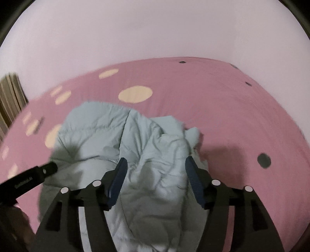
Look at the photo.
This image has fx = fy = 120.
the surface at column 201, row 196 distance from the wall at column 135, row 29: 727 mm
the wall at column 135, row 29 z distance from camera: 472 mm
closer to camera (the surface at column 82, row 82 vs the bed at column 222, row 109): the bed at column 222, row 109
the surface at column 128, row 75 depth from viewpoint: 460 mm
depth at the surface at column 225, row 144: 205 mm
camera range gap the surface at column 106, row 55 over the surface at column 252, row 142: 372 mm
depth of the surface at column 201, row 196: 67 mm
